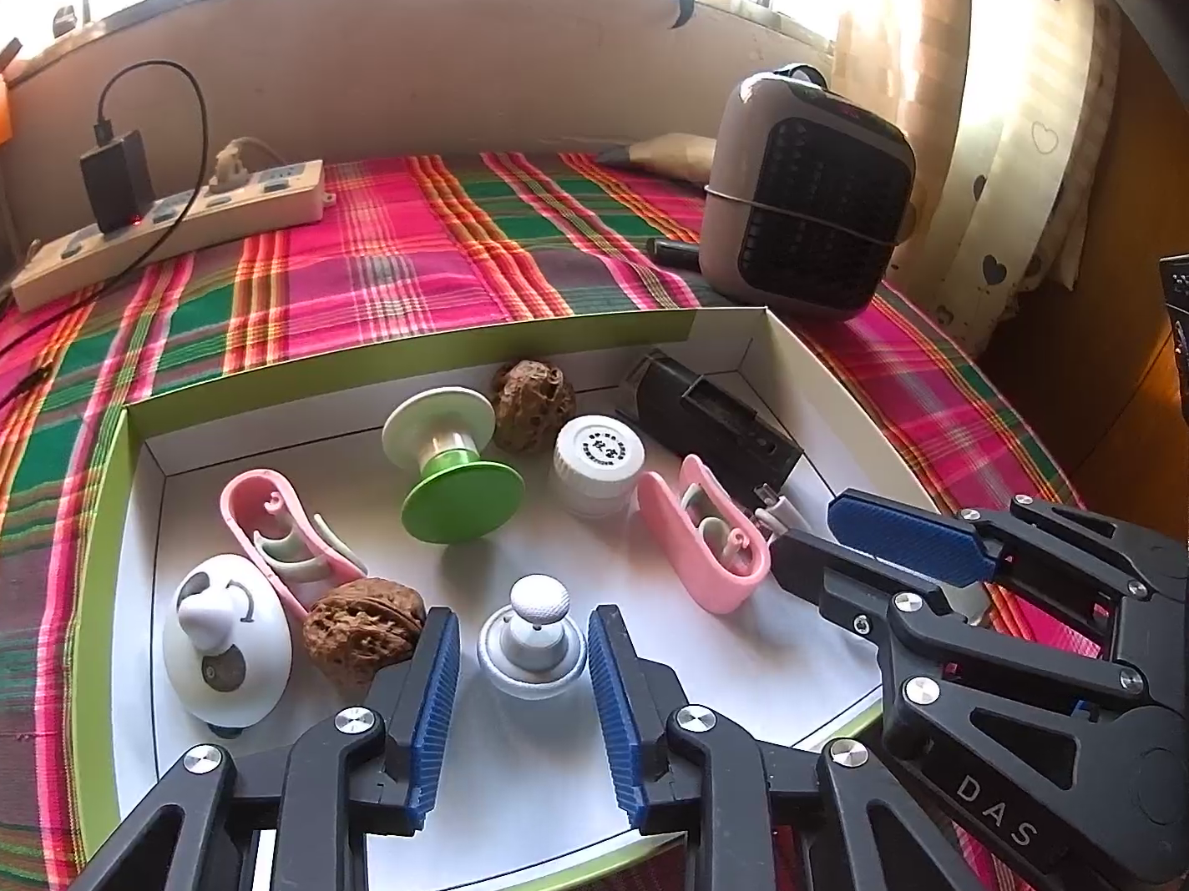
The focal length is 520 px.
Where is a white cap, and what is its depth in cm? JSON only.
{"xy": [597, 455], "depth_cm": 14.7}
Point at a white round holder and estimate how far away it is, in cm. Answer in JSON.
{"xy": [532, 647], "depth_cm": 11.0}
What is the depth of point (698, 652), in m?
0.132
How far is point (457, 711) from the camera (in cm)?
11.8
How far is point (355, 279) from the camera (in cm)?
23.3
